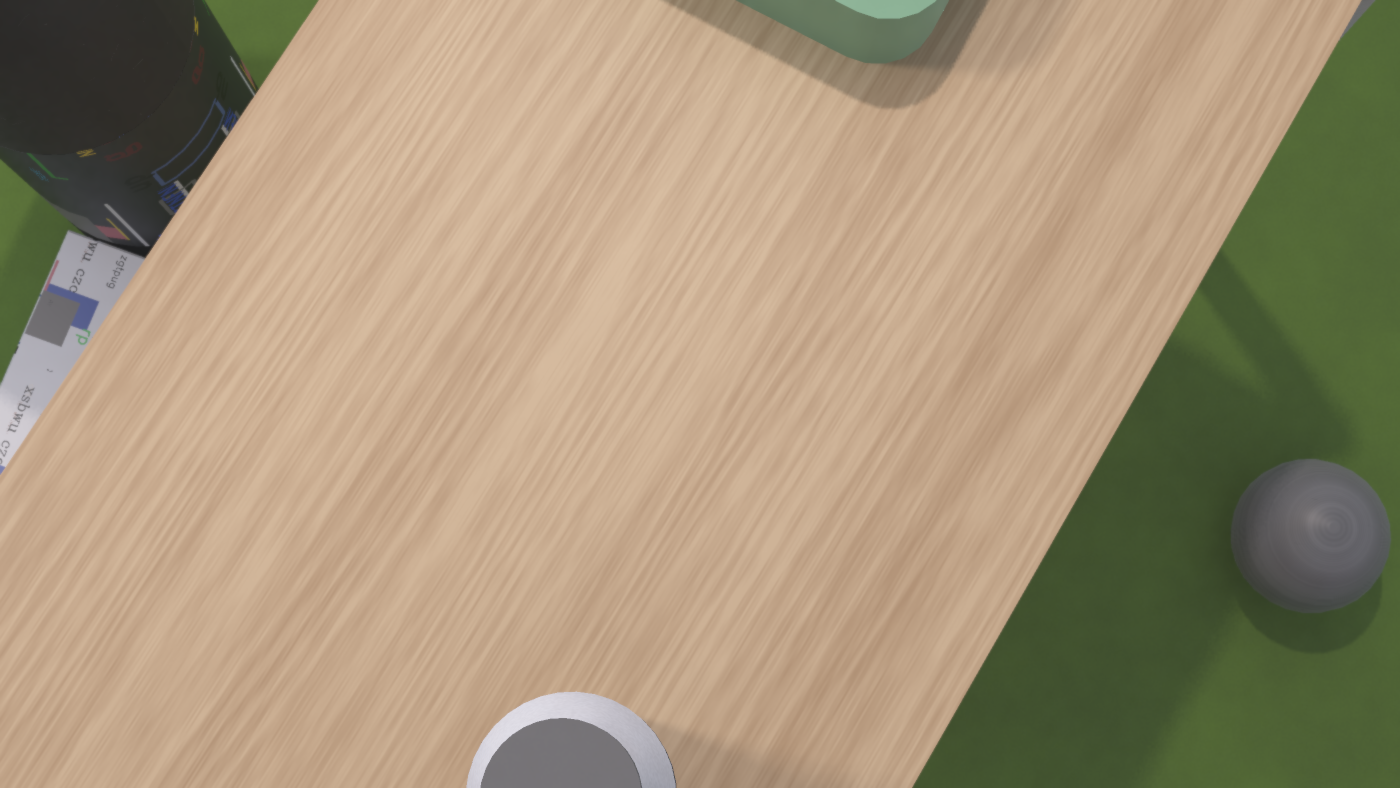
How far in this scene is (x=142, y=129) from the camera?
659mm

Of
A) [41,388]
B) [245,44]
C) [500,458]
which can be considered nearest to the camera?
[500,458]

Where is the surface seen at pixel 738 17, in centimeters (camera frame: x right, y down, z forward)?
(1.0, -9.8, 53.5)

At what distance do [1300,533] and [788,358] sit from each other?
0.296 metres

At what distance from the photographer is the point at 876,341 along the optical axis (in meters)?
0.519

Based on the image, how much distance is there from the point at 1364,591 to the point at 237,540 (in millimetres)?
430

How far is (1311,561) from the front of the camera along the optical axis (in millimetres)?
735

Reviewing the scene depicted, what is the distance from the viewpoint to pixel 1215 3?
1.760ft

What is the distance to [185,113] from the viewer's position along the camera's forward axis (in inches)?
26.64

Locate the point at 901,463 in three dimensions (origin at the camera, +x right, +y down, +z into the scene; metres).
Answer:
(0.050, 0.017, 0.514)

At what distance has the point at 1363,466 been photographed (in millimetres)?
795

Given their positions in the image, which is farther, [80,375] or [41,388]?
[41,388]

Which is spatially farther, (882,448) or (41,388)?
(41,388)

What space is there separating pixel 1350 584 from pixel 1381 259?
0.145 metres

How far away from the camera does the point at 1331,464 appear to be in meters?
0.755

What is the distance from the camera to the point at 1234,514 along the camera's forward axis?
2.509 feet

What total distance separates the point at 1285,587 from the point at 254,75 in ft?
1.450

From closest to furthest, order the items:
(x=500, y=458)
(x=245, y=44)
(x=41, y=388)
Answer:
(x=500, y=458) < (x=41, y=388) < (x=245, y=44)

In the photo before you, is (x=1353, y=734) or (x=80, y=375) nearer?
(x=80, y=375)

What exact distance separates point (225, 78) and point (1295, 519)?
0.407 metres

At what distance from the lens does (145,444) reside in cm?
51.3

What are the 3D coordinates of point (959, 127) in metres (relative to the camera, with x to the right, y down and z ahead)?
(0.067, -0.069, 0.530)

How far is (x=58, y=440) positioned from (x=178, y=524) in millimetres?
37
